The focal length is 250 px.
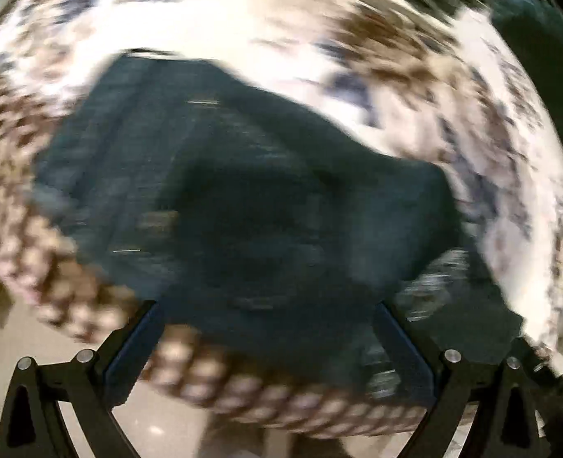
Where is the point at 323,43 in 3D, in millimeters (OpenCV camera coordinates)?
(40, -165, 178)

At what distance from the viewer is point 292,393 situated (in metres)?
0.155

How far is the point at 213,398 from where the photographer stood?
147mm

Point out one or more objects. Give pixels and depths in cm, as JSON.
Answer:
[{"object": "floral bedspread", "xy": [410, 83], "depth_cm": 19.3}]

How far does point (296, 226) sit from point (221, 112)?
90mm

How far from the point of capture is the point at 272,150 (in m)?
0.155

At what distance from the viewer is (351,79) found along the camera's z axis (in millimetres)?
180

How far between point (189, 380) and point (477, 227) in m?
0.286

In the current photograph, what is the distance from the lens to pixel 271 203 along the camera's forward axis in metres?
0.151

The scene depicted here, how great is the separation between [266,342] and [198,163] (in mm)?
116

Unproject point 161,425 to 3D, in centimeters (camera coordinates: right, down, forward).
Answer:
(-29.1, 49.4, 43.1)

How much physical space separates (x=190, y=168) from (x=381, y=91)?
0.172 m

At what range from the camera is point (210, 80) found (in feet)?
0.510

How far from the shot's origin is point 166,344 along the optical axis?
0.461ft

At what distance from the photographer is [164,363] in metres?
0.140

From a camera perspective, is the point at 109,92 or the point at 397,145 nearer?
the point at 109,92
